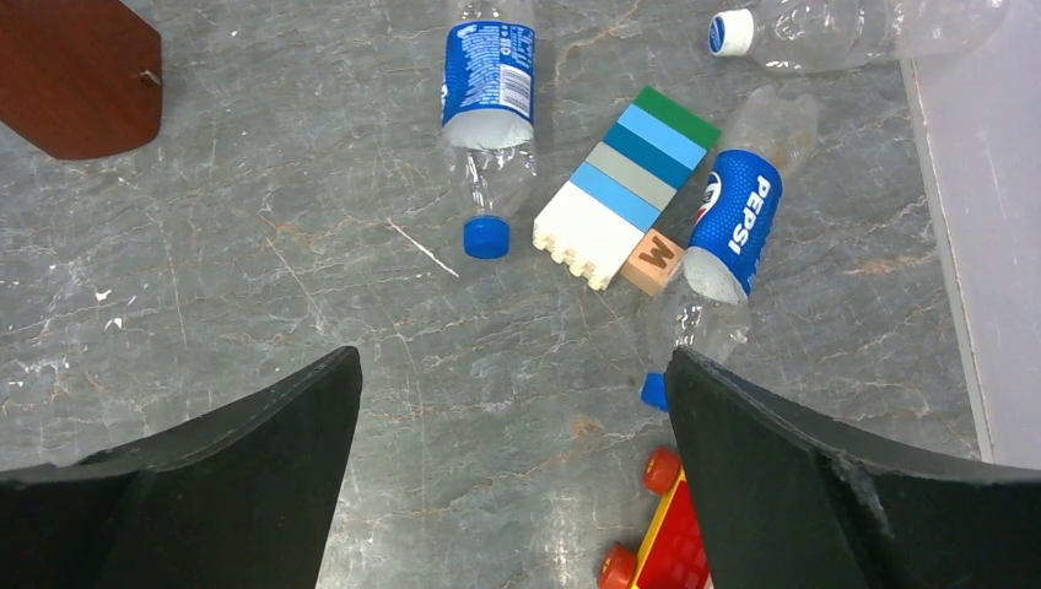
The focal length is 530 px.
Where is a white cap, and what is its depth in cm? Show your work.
Position in the image: (732, 33)
Endpoints: (708, 32), (754, 32)
Apparent span = 754 - 708 = 46 px
Physical span ≈ 3.2 cm
Depth = focal length × physical span / apparent span = 530 × 3.2 / 46 = 36.9 cm
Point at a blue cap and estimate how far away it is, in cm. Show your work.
Position in the image: (487, 238)
Endpoints: (463, 237), (510, 237)
Apparent span = 510 - 463 = 47 px
Physical span ≈ 3.0 cm
Depth = focal length × physical span / apparent span = 530 × 3.0 / 47 = 33.8 cm
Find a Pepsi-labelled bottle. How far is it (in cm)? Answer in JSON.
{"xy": [734, 221], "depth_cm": 32.0}
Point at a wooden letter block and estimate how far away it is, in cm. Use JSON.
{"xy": [654, 259], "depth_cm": 34.7}
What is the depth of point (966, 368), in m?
0.357
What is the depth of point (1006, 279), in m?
0.358
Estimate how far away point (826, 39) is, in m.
0.392
